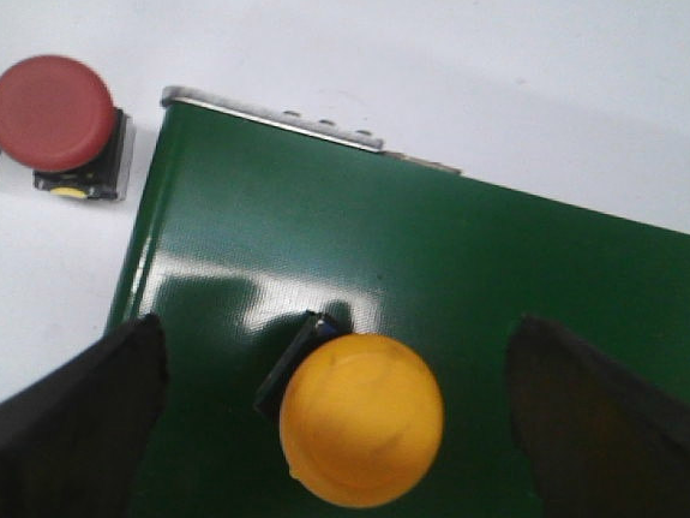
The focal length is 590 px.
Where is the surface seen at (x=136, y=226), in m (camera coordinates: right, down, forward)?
(-0.072, -0.011, 0.202)

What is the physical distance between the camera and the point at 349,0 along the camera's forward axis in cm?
28.8

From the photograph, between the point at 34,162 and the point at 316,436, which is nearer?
the point at 316,436

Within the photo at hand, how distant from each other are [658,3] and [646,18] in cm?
1.3

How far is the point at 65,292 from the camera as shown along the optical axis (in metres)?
0.255

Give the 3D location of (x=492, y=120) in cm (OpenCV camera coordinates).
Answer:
(7.6, -7.1, 30.0)

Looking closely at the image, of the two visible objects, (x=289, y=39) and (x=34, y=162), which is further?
(x=289, y=39)

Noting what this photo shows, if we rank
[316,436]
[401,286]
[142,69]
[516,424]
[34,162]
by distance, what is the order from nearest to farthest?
[516,424]
[316,436]
[34,162]
[401,286]
[142,69]

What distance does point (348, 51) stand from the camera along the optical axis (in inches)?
11.29

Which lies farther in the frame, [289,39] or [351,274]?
[289,39]

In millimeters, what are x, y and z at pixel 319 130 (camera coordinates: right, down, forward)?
(-9, -46, 210)

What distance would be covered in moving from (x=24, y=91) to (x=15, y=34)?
0.307 feet

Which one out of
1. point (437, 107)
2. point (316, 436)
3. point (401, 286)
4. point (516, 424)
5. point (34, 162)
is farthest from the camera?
point (437, 107)

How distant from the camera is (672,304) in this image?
235 millimetres

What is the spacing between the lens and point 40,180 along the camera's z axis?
0.220 m

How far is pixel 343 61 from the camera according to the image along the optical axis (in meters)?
0.286

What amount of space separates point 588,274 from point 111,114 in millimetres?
183

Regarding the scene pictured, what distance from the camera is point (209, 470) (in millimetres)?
198

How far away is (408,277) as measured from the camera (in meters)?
0.216

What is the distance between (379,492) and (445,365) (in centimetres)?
8.4

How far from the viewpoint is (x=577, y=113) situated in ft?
1.016

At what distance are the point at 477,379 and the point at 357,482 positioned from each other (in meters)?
0.093

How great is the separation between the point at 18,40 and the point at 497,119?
0.229m
